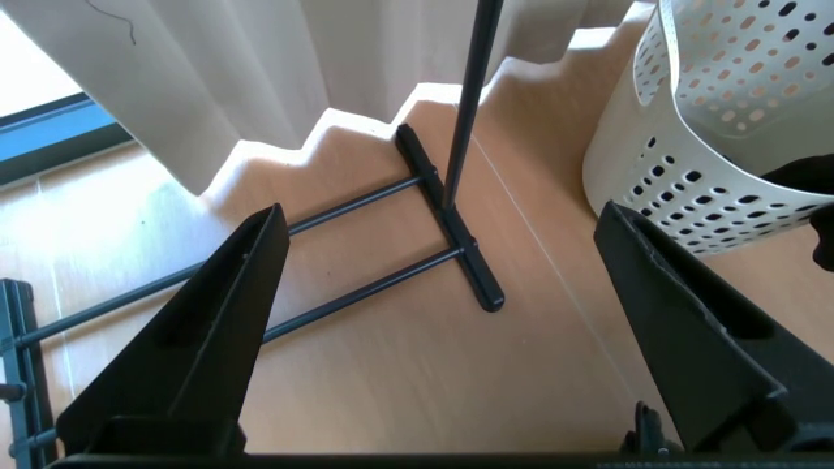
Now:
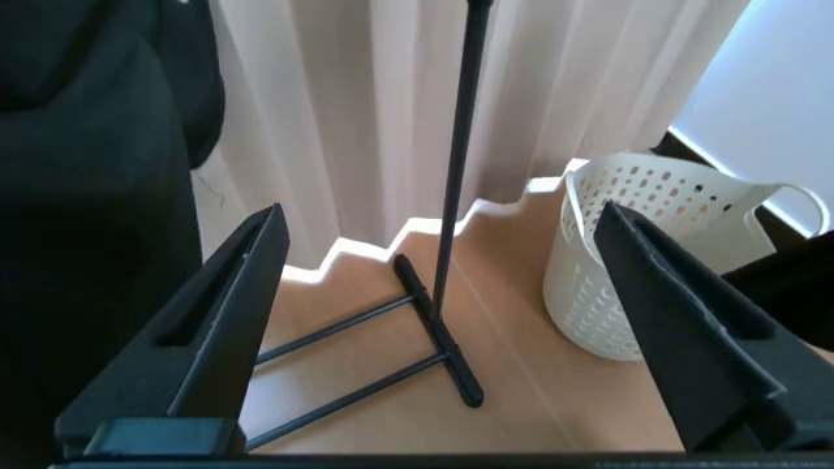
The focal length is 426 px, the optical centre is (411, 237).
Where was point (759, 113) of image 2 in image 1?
out of view
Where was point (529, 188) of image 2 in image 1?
[575, 43]
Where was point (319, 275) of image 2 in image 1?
[304, 155]
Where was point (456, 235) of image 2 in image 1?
[479, 104]
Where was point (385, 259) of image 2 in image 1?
[386, 136]
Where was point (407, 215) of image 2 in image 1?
[415, 80]
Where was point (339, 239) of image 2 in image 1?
[328, 110]
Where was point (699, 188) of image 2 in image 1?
[831, 29]
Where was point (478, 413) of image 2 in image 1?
[497, 318]
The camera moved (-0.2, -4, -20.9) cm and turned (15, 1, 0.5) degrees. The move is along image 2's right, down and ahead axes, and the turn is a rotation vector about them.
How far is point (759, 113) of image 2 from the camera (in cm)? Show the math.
In image 1: out of view, so can't triangulate
Depth by eye ≈ 110.2 cm
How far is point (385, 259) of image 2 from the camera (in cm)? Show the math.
In image 1: (386, 136)
Lens distortion: small
With the camera's turn undone = (386, 136) rotated by (-15, -1, -0.5) degrees = (379, 250)
Disparity in y = 250 − 259 = -9 px, too small to triangulate
Depth by eye ≈ 113.1 cm
